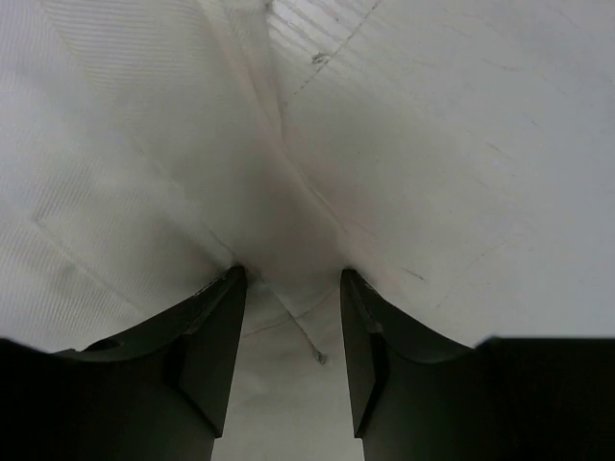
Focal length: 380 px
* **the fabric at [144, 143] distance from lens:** 124 millimeters.
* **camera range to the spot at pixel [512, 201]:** 155 millimeters.
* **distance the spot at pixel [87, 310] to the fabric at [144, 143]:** 72 millimeters.
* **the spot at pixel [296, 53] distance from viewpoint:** 121 millimeters.
